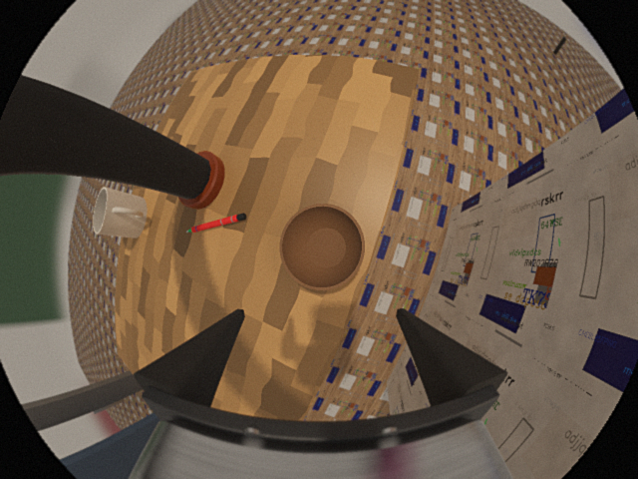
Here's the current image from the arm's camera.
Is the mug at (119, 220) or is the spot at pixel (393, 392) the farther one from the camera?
The spot at pixel (393, 392) is deeper.
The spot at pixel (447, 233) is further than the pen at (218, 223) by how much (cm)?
I'd say 50.4 centimetres.
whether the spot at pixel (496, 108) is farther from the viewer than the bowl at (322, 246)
yes
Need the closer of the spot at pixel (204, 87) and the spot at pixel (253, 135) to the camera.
Closer: the spot at pixel (253, 135)
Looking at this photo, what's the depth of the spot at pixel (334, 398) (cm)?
81.5 centimetres, roughly.
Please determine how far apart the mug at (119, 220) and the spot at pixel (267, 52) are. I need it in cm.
roughly 155.5 centimetres
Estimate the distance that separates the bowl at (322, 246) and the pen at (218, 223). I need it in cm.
14.5 centimetres
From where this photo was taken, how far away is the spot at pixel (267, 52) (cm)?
Close to 108.1 centimetres.
